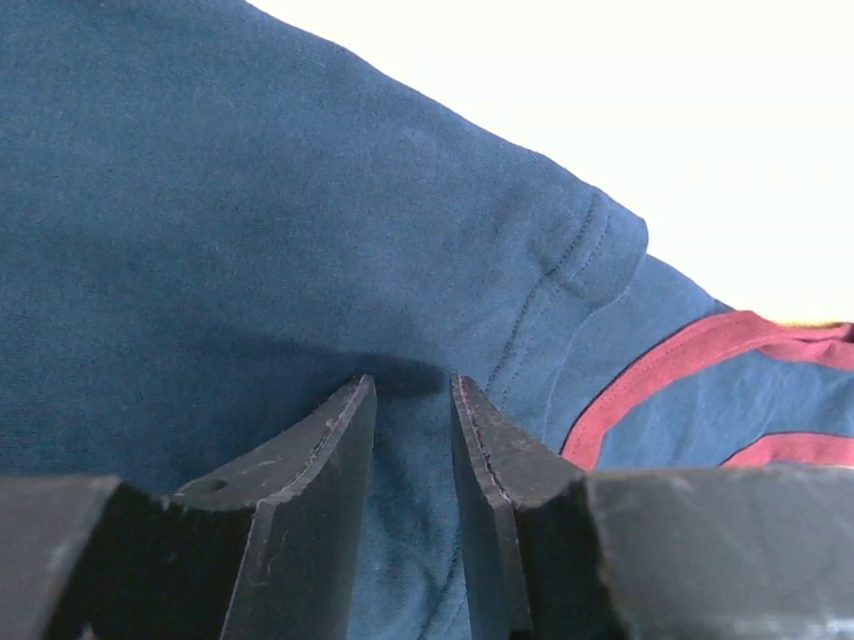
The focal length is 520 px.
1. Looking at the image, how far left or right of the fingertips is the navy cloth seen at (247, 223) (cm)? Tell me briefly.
3.7 cm to the left, more or less.
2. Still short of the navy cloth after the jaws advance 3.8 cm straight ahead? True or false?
false
